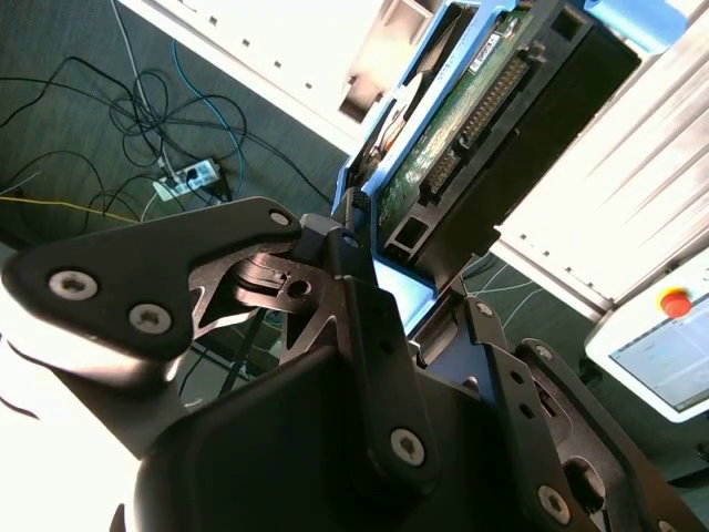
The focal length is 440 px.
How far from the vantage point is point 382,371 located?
8.0 centimetres

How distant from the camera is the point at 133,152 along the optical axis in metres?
1.450

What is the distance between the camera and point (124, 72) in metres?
1.322

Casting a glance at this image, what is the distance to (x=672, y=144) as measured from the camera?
0.480 meters

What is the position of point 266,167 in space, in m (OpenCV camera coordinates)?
(-0.284, -0.315, 1.436)

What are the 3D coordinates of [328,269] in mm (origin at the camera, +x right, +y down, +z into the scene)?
(-6, 2, 111)

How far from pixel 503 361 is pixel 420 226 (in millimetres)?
46

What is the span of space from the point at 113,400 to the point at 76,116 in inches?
65.60

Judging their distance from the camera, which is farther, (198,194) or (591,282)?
(198,194)

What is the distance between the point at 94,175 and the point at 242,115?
0.588 meters

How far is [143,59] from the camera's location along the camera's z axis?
1.297 meters

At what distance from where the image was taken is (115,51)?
1.293 metres

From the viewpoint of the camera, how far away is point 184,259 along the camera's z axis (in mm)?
82

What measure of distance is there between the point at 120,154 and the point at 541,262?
1403 millimetres

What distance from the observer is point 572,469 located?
0.353 feet

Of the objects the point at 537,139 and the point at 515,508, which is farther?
the point at 537,139

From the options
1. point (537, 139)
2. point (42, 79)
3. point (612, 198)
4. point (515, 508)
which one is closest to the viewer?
point (515, 508)

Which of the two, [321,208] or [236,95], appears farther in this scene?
[321,208]

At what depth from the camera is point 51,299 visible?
0.063m

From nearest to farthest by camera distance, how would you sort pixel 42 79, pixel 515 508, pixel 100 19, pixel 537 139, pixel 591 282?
pixel 515 508 < pixel 537 139 < pixel 591 282 < pixel 100 19 < pixel 42 79

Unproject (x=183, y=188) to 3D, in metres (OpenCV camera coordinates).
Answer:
(-0.574, -0.253, 1.476)

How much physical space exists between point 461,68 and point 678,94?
0.460 metres

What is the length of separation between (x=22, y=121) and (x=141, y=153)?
0.396 metres
